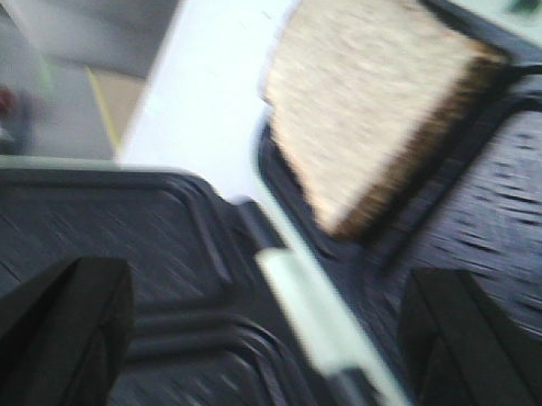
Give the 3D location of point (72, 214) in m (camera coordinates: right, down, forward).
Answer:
(-0.102, 0.006, 0.277)

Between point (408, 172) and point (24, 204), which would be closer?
point (408, 172)

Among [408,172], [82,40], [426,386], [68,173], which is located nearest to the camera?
[426,386]

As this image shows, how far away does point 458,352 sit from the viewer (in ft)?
0.282

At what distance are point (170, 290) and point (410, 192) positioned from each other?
122 mm

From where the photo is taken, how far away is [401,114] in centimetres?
23.4

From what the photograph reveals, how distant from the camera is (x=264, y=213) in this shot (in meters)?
0.322

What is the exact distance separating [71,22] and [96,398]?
4.374 ft

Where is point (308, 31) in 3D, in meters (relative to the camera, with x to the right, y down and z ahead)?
(0.021, -0.096, 0.296)

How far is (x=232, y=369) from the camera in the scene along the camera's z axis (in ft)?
0.786

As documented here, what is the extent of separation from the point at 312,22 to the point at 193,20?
1.158 ft

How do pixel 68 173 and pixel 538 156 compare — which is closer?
pixel 538 156

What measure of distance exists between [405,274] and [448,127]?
67mm

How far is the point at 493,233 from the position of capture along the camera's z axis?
214mm

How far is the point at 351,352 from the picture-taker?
0.827 feet

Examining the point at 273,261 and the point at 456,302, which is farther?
the point at 273,261

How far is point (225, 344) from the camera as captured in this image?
247mm

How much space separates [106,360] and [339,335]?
0.584 feet

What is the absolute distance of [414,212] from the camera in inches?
9.61

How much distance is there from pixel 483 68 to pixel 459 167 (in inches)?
1.64

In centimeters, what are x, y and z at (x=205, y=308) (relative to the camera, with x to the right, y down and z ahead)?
(-3.1, 5.0, 25.7)

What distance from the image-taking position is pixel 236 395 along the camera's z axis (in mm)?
230

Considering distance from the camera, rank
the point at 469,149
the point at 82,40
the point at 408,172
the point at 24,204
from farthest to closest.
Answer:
the point at 82,40 > the point at 24,204 > the point at 408,172 > the point at 469,149
